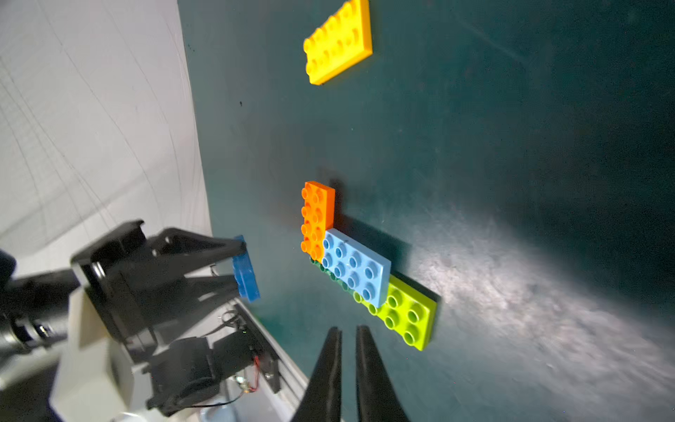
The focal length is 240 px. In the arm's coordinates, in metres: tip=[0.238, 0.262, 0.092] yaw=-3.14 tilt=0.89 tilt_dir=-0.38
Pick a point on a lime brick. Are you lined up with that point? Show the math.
Lime brick: at (409, 317)
Going straight down, the gripper lands at: (440, 280)
Gap right in the image: about -0.012 m
Gap up in the image: about -0.026 m
Image right, in the arm's axes = (cos(yaw), sin(yaw)) = (cos(-3.14), sin(-3.14)) = (-1.000, -0.002)
Image up, in the arm's axes = (-sin(yaw), cos(yaw)) = (0.002, -1.000)
Move = gap right * image right + gap up * image up = -0.012 * (-1.000, -0.002) + (-0.026) * (0.002, -1.000) = (0.012, 0.026) m
Target = tip + move = (0.238, 0.262) + (0.012, 0.026) = (0.250, 0.288) m
Length of the move = sqrt(0.012^2 + 0.026^2) = 0.029 m
Lined up (within 0.02 m)? 0.029 >= 0.02, so no
